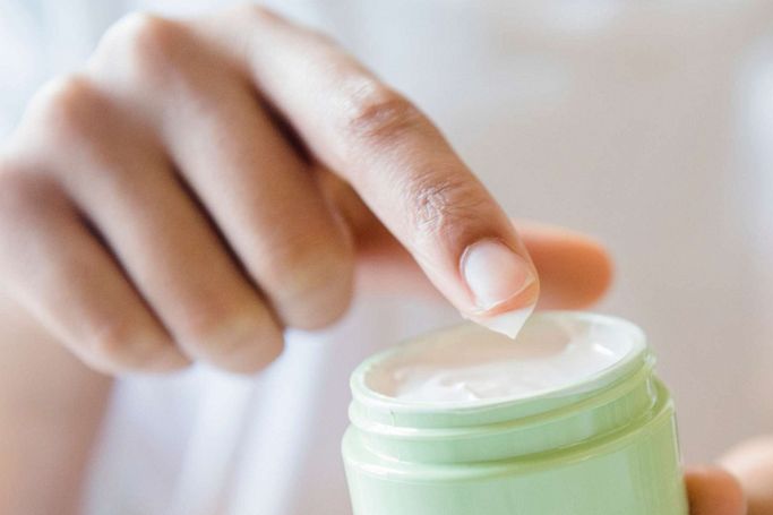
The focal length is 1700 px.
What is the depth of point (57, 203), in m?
0.371
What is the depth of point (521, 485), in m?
0.296
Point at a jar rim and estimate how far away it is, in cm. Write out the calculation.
Position in the image: (496, 404)
Endpoints: (353, 402), (645, 352)
Size in the image = sqrt((645 - 353)**2 + (402 - 352)**2) = 296 px
Actual size ~ 5.3 cm
Distance from the camera = focal length * actual size / size in the image = 1700 * 5.3 / 296 = 30.4 cm
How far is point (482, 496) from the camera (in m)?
0.296
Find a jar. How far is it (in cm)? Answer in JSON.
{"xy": [523, 492], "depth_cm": 29.6}
